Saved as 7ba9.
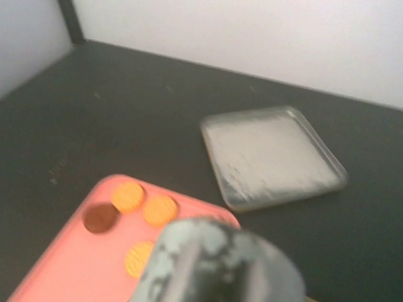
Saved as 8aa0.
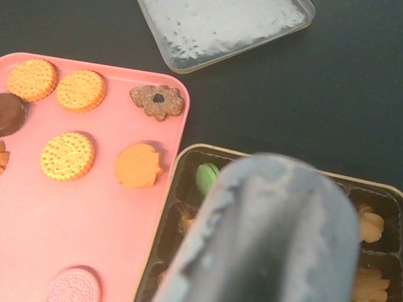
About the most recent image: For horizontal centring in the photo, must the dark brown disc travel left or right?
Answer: right
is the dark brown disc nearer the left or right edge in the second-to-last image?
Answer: left
